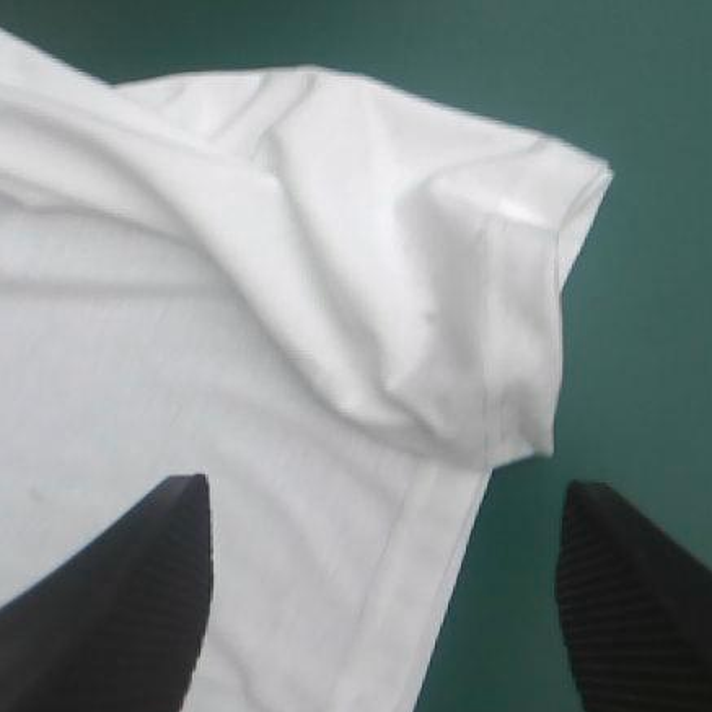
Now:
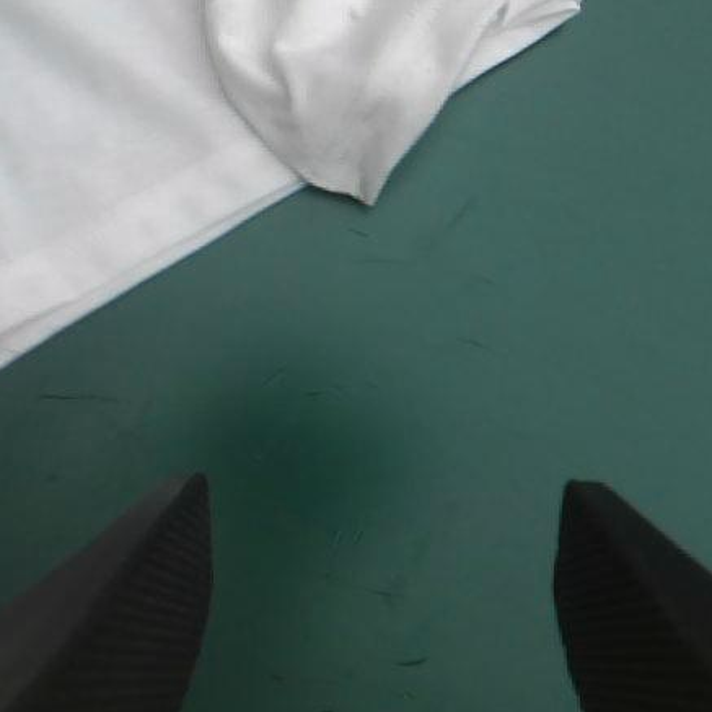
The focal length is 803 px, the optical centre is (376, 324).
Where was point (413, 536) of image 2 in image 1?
out of view
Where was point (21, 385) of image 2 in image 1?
out of view
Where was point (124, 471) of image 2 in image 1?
out of view
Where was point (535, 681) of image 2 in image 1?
out of view
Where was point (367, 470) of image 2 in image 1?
out of view
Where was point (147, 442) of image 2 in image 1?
out of view
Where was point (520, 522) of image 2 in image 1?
out of view
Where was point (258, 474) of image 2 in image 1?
out of view
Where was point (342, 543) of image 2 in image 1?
out of view
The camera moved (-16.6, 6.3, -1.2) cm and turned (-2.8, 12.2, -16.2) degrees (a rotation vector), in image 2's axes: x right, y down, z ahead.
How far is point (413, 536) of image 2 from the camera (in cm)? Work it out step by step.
Match in image 1: out of view, so can't triangulate
Depth ≈ 26.5 cm
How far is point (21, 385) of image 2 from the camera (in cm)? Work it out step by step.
Match in image 1: out of view, so can't triangulate
Depth ≈ 25.4 cm
